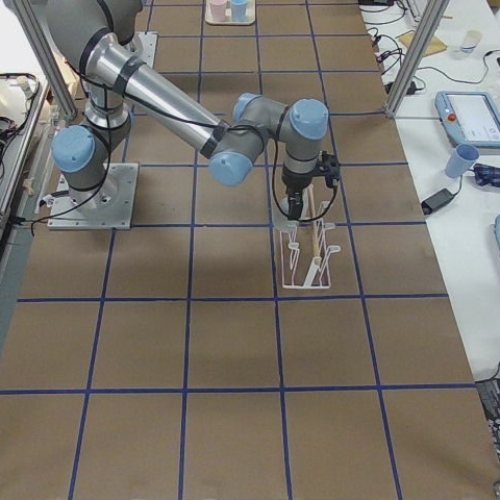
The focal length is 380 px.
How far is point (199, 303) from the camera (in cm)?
105.8
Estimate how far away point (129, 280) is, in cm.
109.5
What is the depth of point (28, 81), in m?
2.442
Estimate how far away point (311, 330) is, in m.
1.021
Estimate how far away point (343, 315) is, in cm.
103.9
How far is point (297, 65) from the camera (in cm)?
156.6
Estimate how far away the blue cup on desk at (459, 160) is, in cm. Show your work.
Edge pixels: (446, 174), (472, 146)
Actual size: about 12.6 cm
Size in the image = sqrt((472 - 446)^2 + (174 - 146)^2) = 38 px
Distance = focal length * actual size / size in the image = 380 * 12.6 / 38 = 126.0 cm
